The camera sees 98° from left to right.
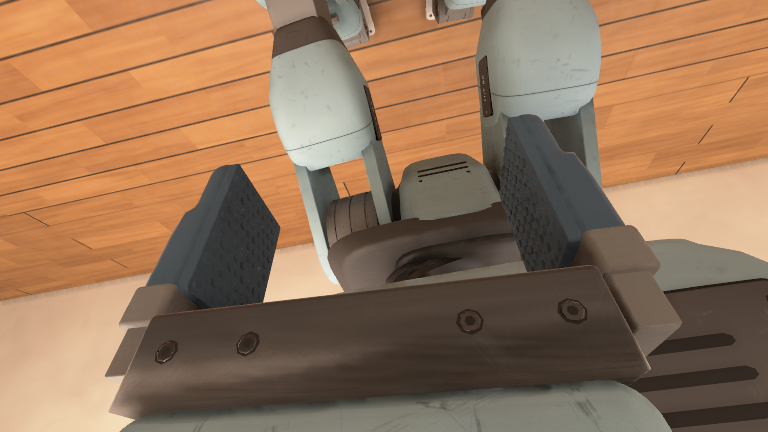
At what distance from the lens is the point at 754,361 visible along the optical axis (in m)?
0.16

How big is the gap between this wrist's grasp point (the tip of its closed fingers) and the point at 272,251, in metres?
0.05

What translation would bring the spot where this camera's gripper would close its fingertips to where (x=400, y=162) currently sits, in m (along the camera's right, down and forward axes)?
(0.078, -0.230, 1.398)

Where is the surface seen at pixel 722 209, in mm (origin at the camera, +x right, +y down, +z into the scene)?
(1635, -31, 1620)

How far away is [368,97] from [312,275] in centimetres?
151.7

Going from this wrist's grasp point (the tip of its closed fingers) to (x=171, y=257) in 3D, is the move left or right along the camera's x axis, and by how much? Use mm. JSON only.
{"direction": "left", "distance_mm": 58}

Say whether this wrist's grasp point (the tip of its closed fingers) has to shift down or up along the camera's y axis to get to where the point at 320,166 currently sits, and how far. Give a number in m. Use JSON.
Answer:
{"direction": "up", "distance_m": 0.061}

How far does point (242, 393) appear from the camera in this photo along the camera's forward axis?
6.0 centimetres

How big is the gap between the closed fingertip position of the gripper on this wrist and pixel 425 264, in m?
0.31

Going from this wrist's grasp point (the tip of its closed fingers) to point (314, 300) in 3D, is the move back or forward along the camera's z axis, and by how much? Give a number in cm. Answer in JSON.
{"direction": "back", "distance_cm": 6.1}

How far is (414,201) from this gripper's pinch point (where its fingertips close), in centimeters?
33.0

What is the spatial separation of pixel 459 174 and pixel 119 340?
7.492 ft

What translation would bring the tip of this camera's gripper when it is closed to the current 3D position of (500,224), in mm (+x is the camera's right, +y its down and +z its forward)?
(143, 24, 274)

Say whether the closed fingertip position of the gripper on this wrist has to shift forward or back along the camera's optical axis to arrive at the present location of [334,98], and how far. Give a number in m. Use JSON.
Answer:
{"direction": "forward", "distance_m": 0.319}

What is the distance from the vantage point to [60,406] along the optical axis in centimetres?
175.0

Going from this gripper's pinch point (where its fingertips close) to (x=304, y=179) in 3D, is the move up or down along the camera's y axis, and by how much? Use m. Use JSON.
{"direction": "up", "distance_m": 0.042}

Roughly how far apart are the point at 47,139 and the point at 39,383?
1487 millimetres

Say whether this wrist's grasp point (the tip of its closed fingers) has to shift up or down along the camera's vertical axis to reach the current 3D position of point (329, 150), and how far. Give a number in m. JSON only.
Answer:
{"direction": "up", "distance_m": 0.081}

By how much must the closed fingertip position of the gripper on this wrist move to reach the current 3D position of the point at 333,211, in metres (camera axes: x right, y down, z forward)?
(-0.079, 0.007, 0.408)

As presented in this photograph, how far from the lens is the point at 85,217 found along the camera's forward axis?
1.65 meters
